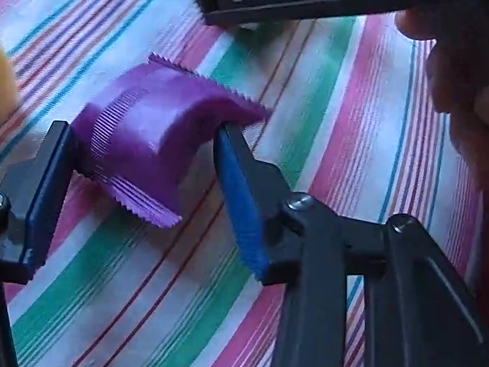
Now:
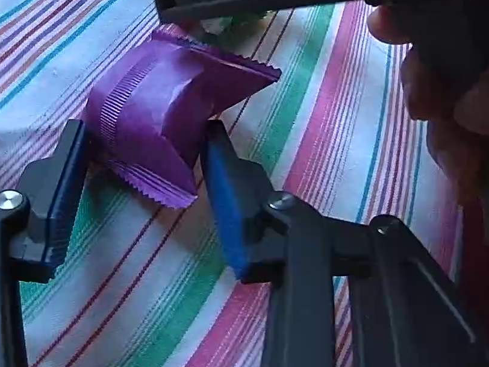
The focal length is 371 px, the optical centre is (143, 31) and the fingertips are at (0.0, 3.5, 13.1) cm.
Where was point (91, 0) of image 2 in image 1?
[130, 0]
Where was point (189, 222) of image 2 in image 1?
[218, 226]
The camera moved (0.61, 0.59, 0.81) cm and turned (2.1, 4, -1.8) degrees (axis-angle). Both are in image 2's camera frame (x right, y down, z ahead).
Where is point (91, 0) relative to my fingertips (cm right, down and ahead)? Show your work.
Same point in image 1: (130, 0)
Lens distortion: small
Without the rotation = (130, 0) rotated by (-2.1, -4, 1.8) degrees = (105, 13)
Shift in x = 105 - 91 = 14 px
Pixels from centre = 105 - 143 = -38 px
Depth = (focal length * move right - pixels from centre * move ahead) / shift = (371 * 0.61 - (-38) * 0.81) / 14 = (226.31 - (-30.78)) / 14 = 257.09 / 14 = 18.4 cm
Right of the camera = (x - centre x) * depth / focal length = (91 - 143) * 18.4 / 371 = -2.6 cm
Down from the camera = (y - centre y) * depth / focal length = (0 - 31) * 18.4 / 371 = -1.5 cm
Offset = (right, down, depth) - fingertips = (-2.6, -1.5, 18.4) - (0.0, 3.5, 13.1) = (-2.6, -5.0, 5.3) cm
Would the fingertips close on that exact spot? no
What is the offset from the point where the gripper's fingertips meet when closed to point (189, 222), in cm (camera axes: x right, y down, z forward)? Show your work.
Same point in image 1: (218, 226)
Lens distortion: too large to triangulate
Depth by eye: about 11.8 cm
Right of the camera: about 1.6 cm
Down from the camera: about 6.7 cm
Offset = (right, down, depth) - fingertips = (1.6, 6.7, 11.8) - (0.0, 3.5, 13.1) = (1.6, 3.2, -1.3) cm
Would the fingertips close on that exact spot? no
